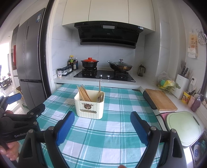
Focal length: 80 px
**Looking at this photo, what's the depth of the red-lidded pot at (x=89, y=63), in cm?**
Roughly 97.8 cm from the viewpoint.

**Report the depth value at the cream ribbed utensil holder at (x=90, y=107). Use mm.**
405 mm, roughly.

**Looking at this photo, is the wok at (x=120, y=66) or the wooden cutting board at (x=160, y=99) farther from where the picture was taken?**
The more distant is the wok.

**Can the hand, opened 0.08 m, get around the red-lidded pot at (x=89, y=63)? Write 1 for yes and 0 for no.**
0

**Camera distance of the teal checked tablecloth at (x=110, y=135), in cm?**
34.9 cm from the camera.

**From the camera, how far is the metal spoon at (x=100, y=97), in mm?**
Roughly 491 mm from the viewpoint.

